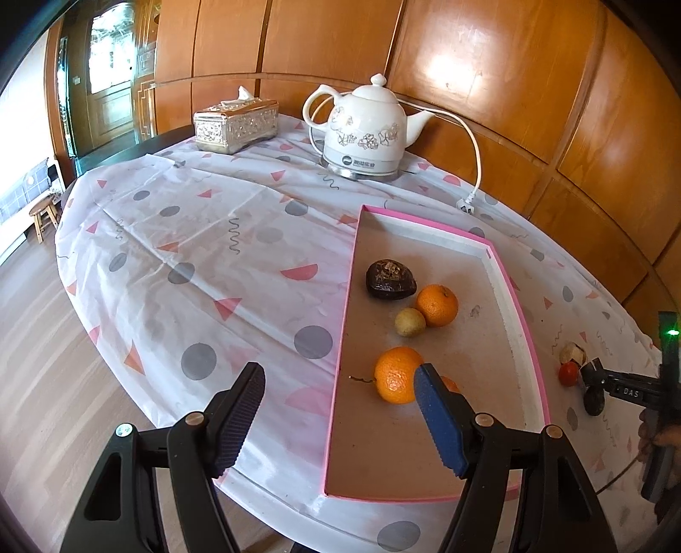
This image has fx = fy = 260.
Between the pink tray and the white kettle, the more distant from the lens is the white kettle.
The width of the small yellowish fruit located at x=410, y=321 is 26 mm.
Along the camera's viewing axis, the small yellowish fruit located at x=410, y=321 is 207 mm out.
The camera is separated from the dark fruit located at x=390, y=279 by 231 mm.
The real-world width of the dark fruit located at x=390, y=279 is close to 46 mm.
